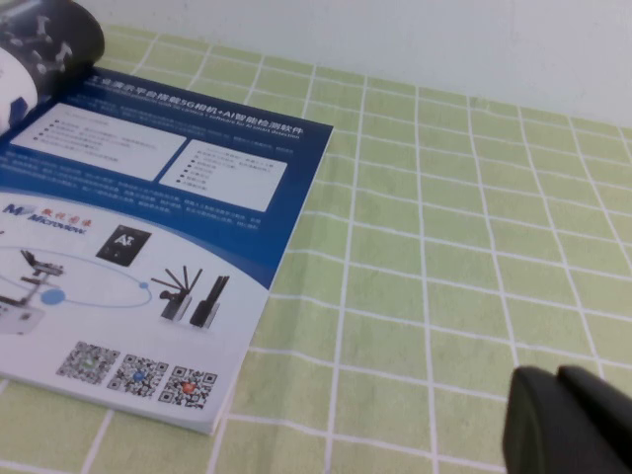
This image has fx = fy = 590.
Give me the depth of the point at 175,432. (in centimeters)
Maybe 25.6 cm.
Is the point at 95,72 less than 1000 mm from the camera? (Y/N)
Y
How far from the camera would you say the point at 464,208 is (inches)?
Around 16.7 in.
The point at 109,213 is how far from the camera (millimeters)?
About 354 mm.
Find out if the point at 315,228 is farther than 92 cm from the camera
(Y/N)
N
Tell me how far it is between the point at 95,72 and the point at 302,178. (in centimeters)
I'd say 20.0 cm.
